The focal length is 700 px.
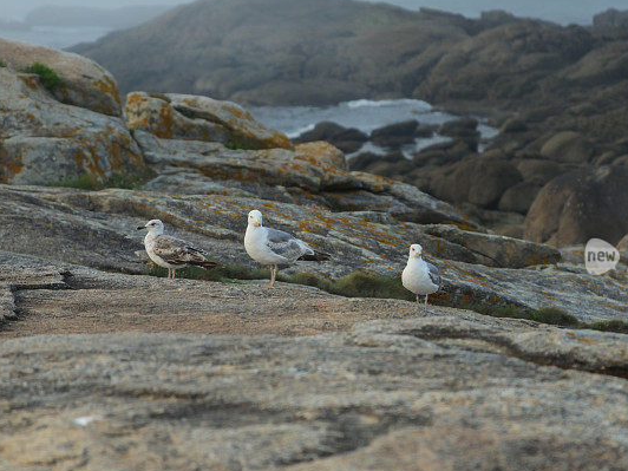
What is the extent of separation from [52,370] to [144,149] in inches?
854

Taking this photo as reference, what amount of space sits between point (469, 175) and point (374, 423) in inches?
2094

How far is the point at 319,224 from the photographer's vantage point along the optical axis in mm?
18793

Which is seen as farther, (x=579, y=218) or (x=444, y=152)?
(x=444, y=152)

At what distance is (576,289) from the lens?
18645mm

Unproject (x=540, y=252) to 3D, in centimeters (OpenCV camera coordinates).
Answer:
(793, 57, 2396)

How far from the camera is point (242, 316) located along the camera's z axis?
9.27 metres

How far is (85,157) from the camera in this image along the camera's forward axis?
2381cm

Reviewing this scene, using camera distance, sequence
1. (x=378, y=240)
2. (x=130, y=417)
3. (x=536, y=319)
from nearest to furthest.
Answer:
(x=130, y=417) → (x=536, y=319) → (x=378, y=240)

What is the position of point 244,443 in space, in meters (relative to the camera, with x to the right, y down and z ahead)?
(-0.47, 1.44, 4.85)

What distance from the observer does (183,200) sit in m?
19.1

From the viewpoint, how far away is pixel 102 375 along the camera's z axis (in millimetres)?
6185

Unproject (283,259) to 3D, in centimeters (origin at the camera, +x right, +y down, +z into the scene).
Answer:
(-55, 44, 1316)

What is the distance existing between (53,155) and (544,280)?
15.8m

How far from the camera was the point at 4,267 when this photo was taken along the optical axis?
11.7 metres

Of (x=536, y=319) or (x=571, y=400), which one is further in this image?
(x=536, y=319)

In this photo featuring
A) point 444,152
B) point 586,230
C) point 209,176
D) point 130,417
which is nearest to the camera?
point 130,417

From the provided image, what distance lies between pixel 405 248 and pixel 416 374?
12.9 meters

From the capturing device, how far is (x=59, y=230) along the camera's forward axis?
15.7 meters

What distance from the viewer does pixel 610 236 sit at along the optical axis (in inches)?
1407

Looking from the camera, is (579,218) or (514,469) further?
(579,218)

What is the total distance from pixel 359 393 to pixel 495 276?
12795 mm

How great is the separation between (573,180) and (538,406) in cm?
3558
